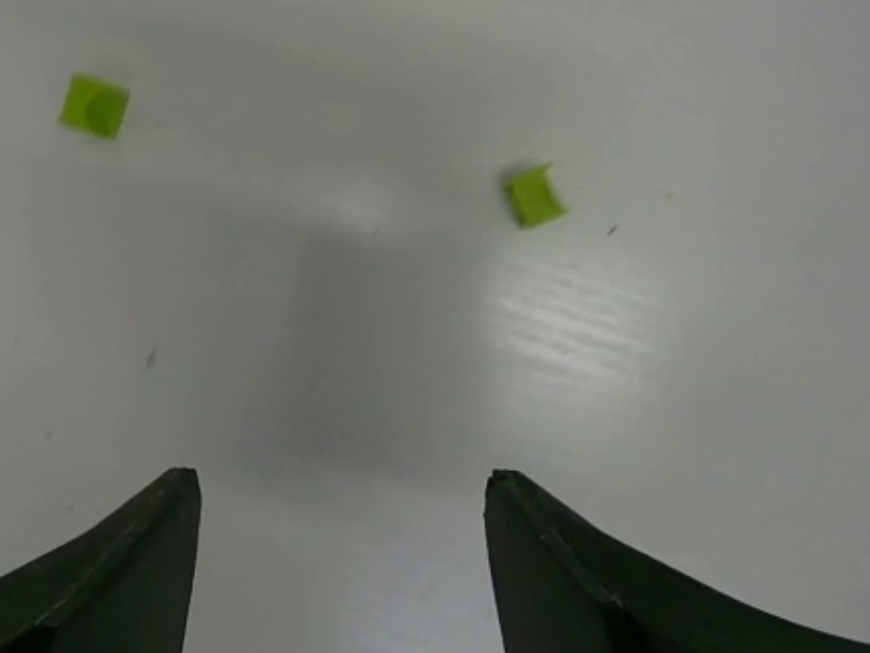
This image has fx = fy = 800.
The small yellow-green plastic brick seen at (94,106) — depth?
23.7 centimeters
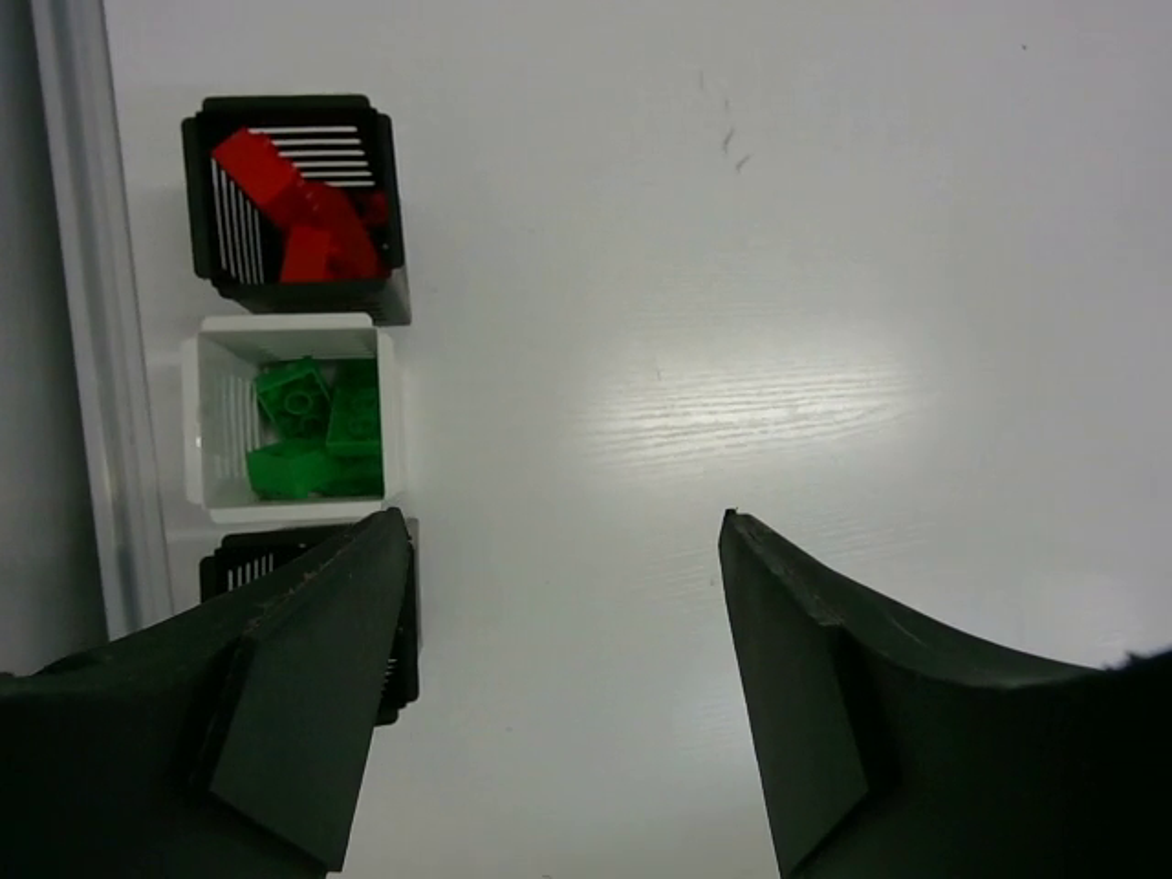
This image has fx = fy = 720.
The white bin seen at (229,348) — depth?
32.5 centimeters
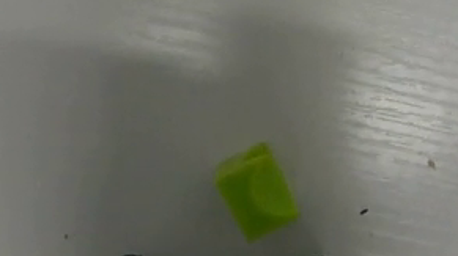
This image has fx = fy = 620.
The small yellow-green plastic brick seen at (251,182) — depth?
13.6 centimeters
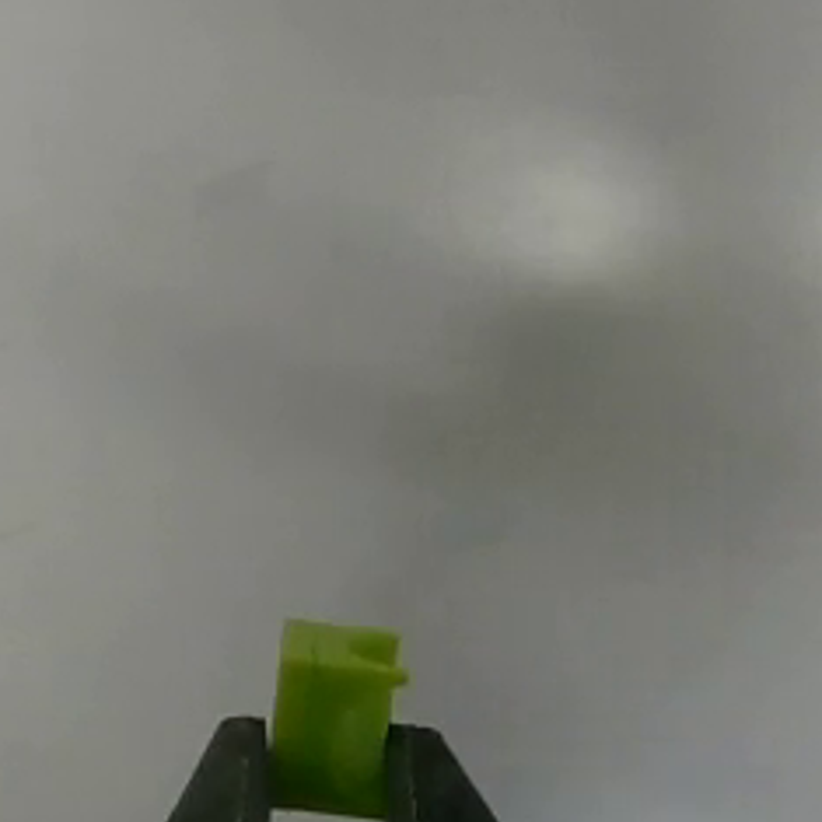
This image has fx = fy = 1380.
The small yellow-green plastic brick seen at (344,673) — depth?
13.7 centimeters
